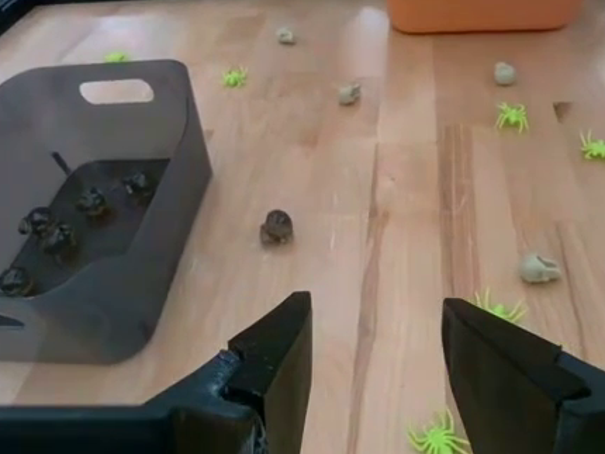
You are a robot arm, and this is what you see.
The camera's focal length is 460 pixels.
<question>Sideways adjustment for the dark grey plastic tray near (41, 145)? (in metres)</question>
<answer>left by 0.230 metres</answer>
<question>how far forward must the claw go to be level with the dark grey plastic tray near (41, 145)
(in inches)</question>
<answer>around 9.9 inches</answer>
